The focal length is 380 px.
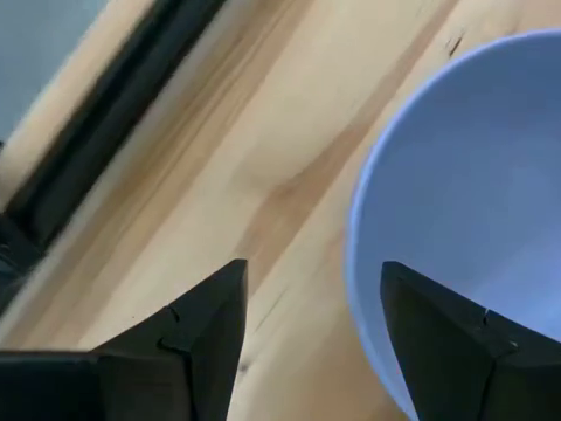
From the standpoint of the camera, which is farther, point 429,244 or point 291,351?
point 291,351

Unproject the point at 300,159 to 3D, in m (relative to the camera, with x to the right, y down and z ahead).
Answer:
(0.011, -0.026, 0.195)

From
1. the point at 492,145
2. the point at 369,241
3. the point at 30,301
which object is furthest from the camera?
the point at 30,301

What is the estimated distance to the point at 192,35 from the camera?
18.6 cm

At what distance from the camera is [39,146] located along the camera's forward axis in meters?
0.181

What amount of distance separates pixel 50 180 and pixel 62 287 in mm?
54

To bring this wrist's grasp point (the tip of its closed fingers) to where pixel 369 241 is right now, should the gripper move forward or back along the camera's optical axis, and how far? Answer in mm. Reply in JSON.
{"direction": "forward", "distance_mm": 29}

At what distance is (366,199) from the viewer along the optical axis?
12.4 cm

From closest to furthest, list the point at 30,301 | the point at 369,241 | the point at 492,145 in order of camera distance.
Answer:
the point at 369,241
the point at 492,145
the point at 30,301

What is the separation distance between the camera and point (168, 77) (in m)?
0.188

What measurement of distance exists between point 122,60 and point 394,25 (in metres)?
0.136

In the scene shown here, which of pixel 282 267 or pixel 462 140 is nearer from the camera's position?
pixel 462 140

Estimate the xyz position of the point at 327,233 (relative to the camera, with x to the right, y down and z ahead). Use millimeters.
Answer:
(25, 12, 197)

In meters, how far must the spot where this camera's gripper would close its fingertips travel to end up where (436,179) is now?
0.083

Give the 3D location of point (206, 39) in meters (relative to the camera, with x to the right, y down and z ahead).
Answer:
(-0.037, -0.086, 0.191)

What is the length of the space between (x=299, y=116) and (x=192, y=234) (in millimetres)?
81

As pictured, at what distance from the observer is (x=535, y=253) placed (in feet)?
0.585

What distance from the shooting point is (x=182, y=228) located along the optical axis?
0.192m

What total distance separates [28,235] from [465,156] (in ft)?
0.644

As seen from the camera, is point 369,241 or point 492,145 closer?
point 369,241

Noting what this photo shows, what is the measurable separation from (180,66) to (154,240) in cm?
8.8

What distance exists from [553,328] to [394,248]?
0.088 metres

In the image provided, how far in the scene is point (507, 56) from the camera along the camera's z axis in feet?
0.415

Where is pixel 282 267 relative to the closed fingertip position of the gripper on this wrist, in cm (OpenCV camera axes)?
(-1.1, 0.9, 8.6)

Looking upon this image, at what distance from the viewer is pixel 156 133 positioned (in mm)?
190

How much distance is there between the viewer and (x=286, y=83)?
19.3 centimetres

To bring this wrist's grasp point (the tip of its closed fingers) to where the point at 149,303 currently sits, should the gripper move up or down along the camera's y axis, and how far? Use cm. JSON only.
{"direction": "down", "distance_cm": 2.7}
